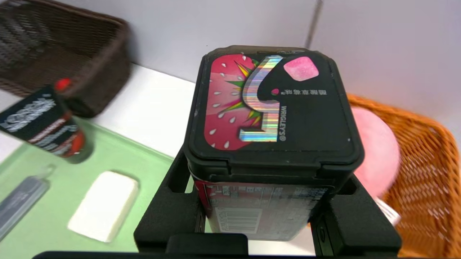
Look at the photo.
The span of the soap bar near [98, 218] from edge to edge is 60 mm.
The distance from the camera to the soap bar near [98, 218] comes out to 298 mm.
